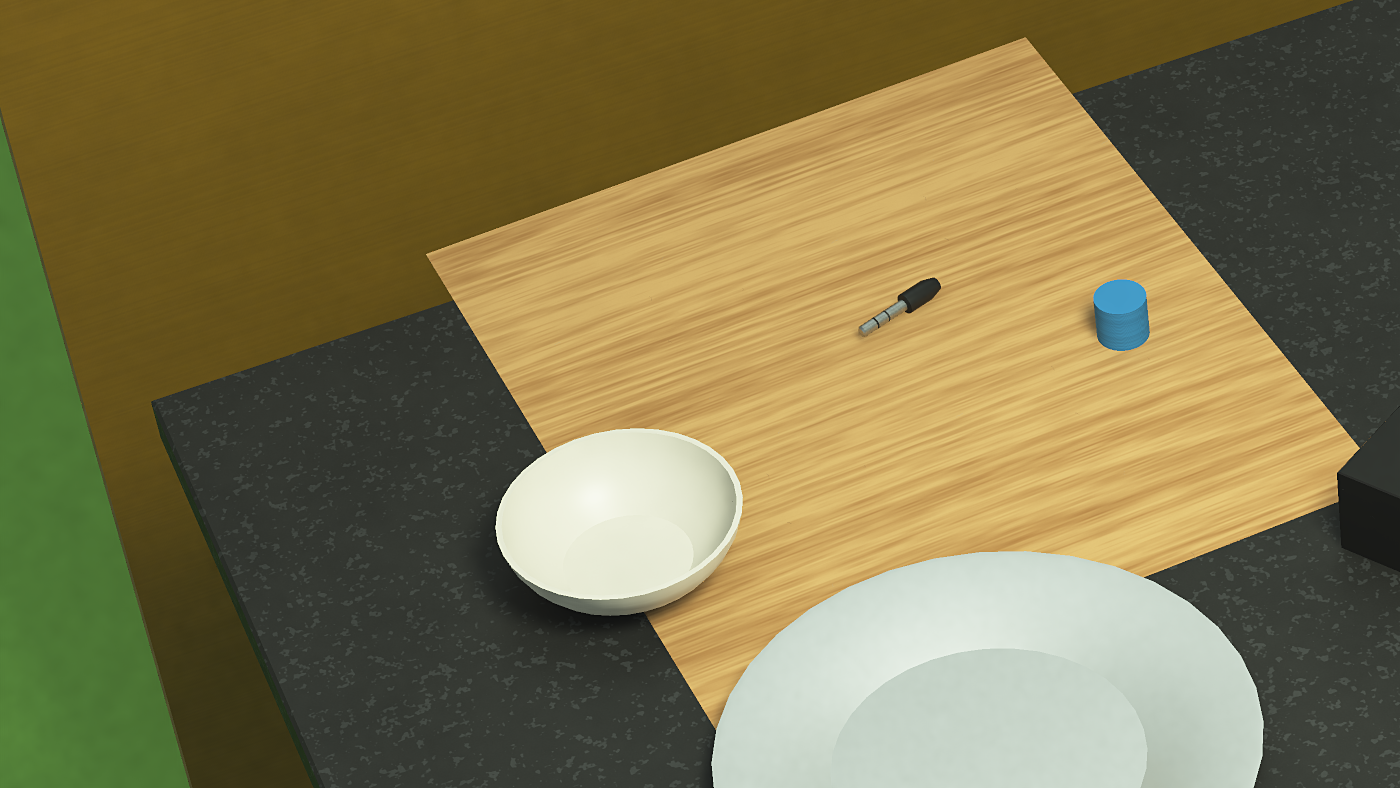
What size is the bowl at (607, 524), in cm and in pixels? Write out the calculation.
Actual size ~ 12.1 cm
Edge pixels: (499, 544), (742, 500)
Size in the image = sqrt((742 - 499)**2 + (544 - 500)**2) = 247 px
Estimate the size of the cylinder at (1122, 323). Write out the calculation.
Actual size ~ 3.6 cm
Edge pixels: (1118, 280), (1125, 350)
Size in the image = sqrt((1125 - 1118)**2 + (350 - 280)**2) = 70 px
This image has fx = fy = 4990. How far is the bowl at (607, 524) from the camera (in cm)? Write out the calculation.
Distance = focal length * actual size / size in the image = 4990 * 12.1 / 247 = 244.4 cm
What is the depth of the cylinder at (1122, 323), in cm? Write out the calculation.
Distance = focal length * actual size / size in the image = 4990 * 3.6 / 70 = 256.6 cm
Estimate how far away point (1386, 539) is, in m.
2.39
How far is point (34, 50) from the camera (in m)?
2.83
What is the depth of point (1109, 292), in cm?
253.9
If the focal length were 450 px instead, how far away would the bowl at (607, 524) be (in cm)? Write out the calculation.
Distance = focal length * actual size / size in the image = 450 * 12.1 / 247 = 22.0 cm
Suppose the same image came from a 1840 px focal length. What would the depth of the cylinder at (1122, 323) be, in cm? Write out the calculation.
Distance = focal length * actual size / size in the image = 1840 * 3.6 / 70 = 94.6 cm
